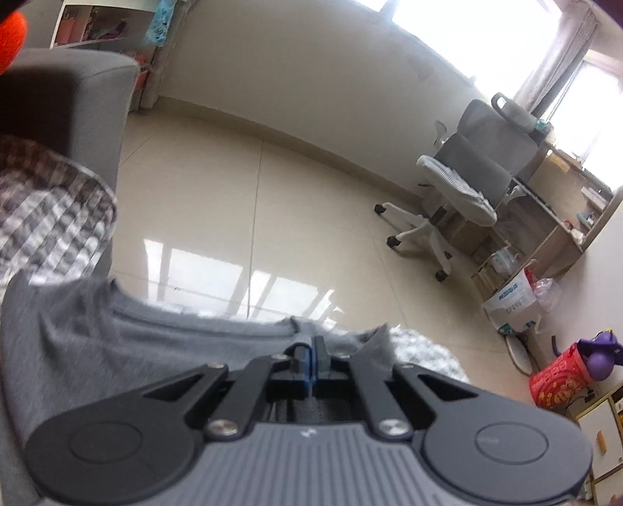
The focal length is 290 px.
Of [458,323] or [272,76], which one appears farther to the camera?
[272,76]

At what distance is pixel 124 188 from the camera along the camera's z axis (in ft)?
2.944

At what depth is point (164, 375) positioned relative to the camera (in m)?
0.175

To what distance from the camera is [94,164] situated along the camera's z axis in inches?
13.23

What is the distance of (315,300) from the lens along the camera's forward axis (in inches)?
37.80

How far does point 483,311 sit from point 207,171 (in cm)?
169.6

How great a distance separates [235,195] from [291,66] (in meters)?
0.980

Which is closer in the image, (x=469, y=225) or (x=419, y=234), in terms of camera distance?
(x=419, y=234)

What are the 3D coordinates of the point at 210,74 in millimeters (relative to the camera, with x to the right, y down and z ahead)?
(-590, -1211, 1394)

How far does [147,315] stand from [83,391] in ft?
0.295

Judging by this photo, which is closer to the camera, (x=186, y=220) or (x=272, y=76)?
(x=186, y=220)

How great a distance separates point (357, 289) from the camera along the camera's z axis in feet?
3.619

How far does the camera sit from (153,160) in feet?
3.592

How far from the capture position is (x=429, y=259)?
1.615m

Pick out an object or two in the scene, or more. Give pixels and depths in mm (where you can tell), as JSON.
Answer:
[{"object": "cluttered desk", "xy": [561, 218]}, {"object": "swivel office chair", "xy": [463, 187], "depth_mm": 1210}]

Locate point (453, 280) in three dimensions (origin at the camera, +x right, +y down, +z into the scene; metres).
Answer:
(0.873, 0.035, 1.591)

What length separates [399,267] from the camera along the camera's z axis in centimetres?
137.3

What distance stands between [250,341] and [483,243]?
231.2 cm
